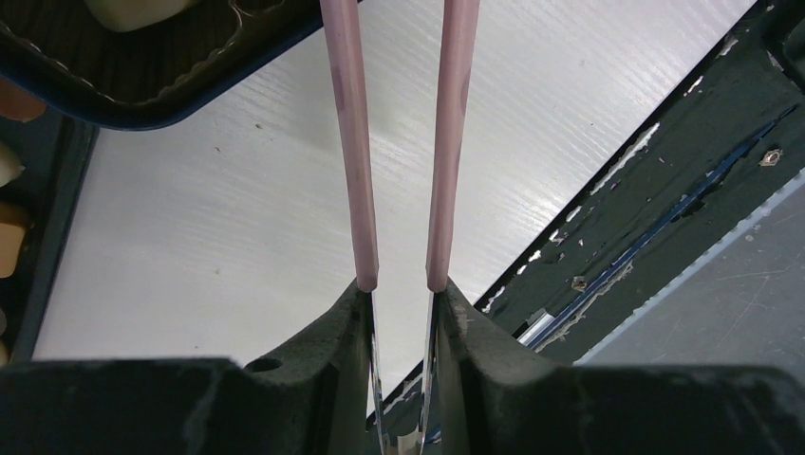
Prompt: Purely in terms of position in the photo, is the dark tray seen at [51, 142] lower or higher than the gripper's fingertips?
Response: In the photo, the dark tray seen at [51, 142] appears higher than the gripper's fingertips.

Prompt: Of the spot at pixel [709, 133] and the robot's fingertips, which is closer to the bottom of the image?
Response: The robot's fingertips are nearer the bottom of the image than the spot at pixel [709, 133].

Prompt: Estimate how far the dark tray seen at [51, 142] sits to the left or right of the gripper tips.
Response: That's 13.6 centimetres left.

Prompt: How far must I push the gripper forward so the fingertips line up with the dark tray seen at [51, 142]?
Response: 4.6 centimetres or so.

